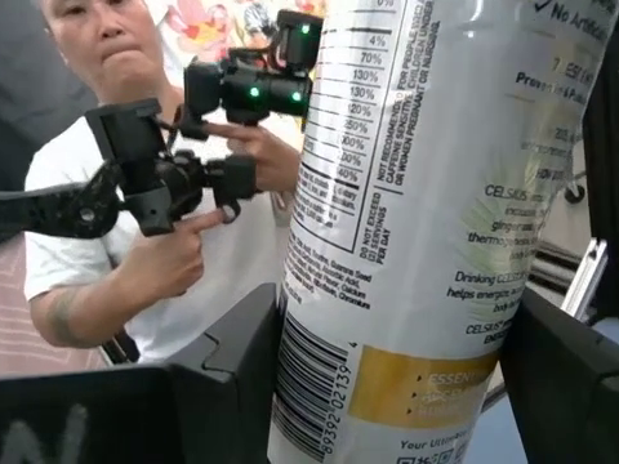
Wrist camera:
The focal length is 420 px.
Pixel 14,83 is at a depth of 135 cm.
From the lens, pixel 39,48 is about 137 cm away.
The 3D distance between pixel 475,183 and pixel 14,83 comes to 162 cm.
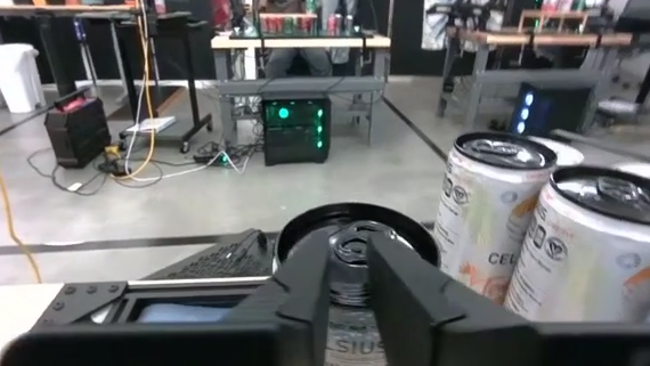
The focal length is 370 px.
Pixel 165,203 is at a depth of 181 cm.
From the lens, pixel 129,221 is about 168 cm away.
The 3D distance between pixel 316,291 and pixel 165,203 comes to 192 cm.
